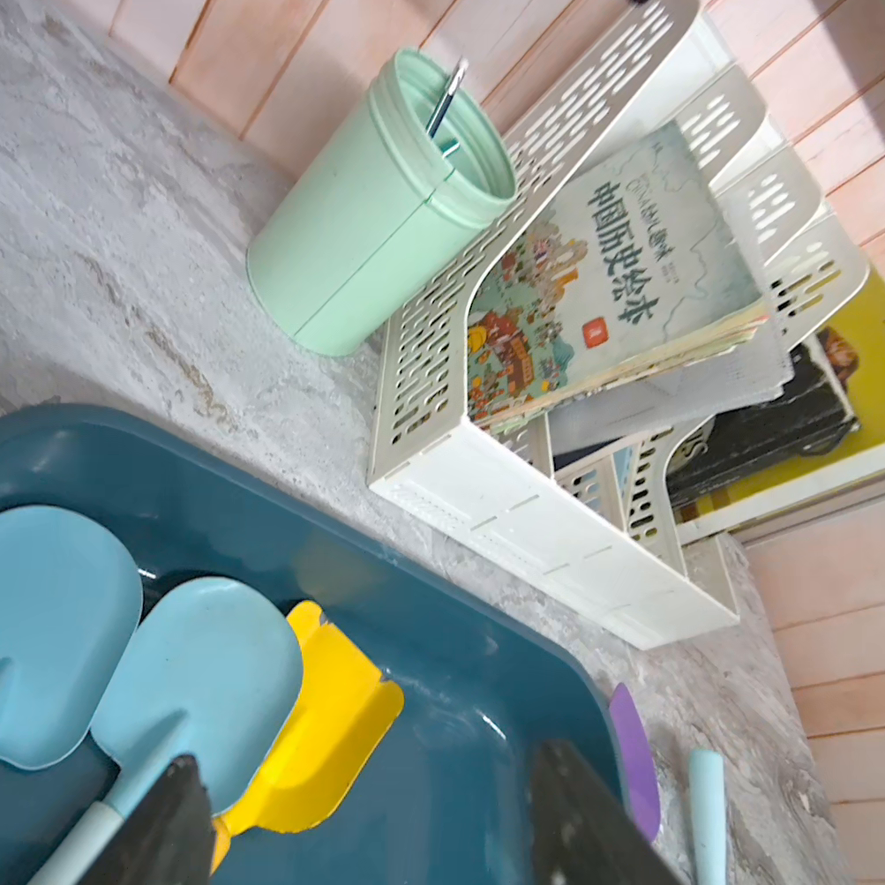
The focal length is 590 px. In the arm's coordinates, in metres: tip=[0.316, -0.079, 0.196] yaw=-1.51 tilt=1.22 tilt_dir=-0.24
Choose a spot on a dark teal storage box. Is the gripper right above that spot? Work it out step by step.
Dark teal storage box: at (413, 871)
Going straight down, the gripper lands at: (57, 844)
Error right in the image ≈ 0.171 m
Error up in the image ≈ -0.003 m
Image right, in the arm's axes = (cos(yaw), sin(yaw)) = (cos(-1.51), sin(-1.51)) = (0.061, -0.998)
Image up, in the arm's axes = (-sin(yaw), cos(yaw)) = (0.998, 0.061)
Move = error right × image right + error up × image up = 0.171 × (0.061, -0.998) + (-0.003) × (0.998, 0.061) = (0.007, -0.171) m
New position = tip + move = (0.316, -0.079) + (0.007, -0.171) = (0.323, -0.250) m
Distance to move = √(0.007² + (-0.171)²) = 0.171 m
Lined up (within 0.02 m)? 0.171 ≥ 0.02, so no
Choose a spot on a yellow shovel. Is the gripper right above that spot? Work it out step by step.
Yellow shovel: at (348, 705)
Going straight down, the gripper lands at: (57, 844)
Error right in the image ≈ 0.115 m
Error up in the image ≈ 0.056 m
Image right, in the arm's axes = (cos(yaw), sin(yaw)) = (cos(-1.51), sin(-1.51)) = (0.061, -0.998)
Image up, in the arm's axes = (-sin(yaw), cos(yaw)) = (0.998, 0.061)
Move = error right × image right + error up × image up = 0.115 × (0.061, -0.998) + 0.056 × (0.998, 0.061) = (0.063, -0.111) m
New position = tip + move = (0.316, -0.079) + (0.063, -0.111) = (0.379, -0.190) m
Distance to move = √(0.063² + (-0.111)²) = 0.128 m
Lined up (within 0.02 m)? 0.128 ≥ 0.02, so no
